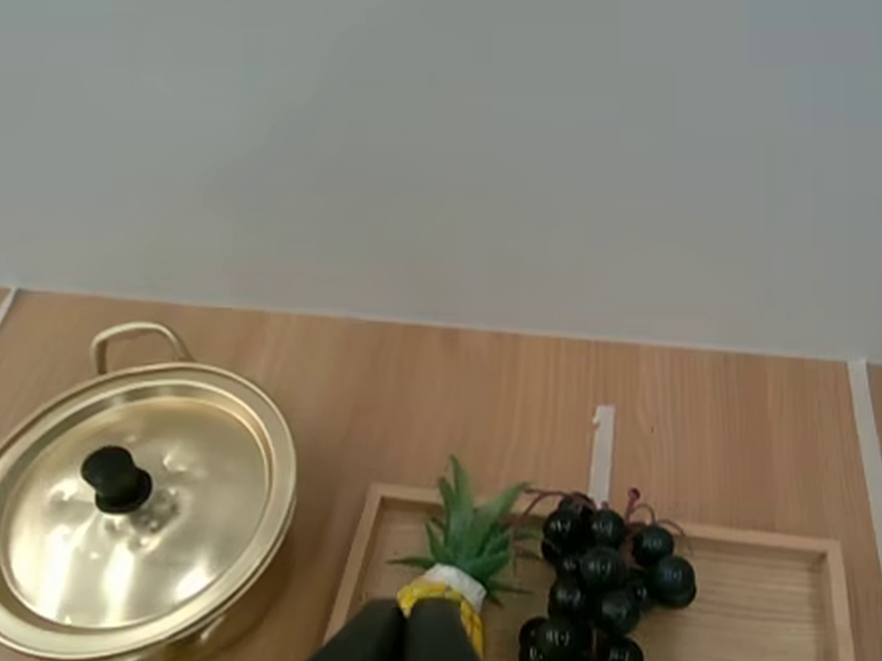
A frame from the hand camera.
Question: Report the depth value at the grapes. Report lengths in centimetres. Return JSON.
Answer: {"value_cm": 35.8}

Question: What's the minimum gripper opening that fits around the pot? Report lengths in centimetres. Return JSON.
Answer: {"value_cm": 16.4}

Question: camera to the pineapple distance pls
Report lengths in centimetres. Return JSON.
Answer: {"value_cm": 37.0}

